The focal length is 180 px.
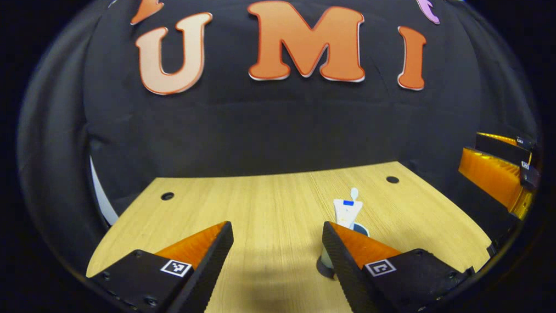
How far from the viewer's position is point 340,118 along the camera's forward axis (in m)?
0.59

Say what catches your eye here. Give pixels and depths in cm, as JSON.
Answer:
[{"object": "bare wooden desktop", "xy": [267, 206], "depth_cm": 51.6}]

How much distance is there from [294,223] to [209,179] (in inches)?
15.91

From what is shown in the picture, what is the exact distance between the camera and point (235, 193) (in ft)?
1.91

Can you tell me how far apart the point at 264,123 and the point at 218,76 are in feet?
0.80

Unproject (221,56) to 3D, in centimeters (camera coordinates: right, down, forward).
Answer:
(-18.2, -35.8, 44.9)

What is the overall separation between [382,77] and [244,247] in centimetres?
76.9

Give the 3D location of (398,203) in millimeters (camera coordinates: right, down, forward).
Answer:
(390, 181, 447)

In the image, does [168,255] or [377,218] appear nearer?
[168,255]

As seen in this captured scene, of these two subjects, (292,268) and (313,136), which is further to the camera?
(313,136)

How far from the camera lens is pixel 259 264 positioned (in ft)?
1.01

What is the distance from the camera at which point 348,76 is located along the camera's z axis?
504 millimetres

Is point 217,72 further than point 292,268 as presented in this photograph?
Yes

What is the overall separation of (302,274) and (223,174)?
517mm

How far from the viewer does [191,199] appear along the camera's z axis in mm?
531

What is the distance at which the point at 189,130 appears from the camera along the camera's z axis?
576 mm

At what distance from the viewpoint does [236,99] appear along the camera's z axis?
1.764 feet

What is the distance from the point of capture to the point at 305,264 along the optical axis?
0.30 m
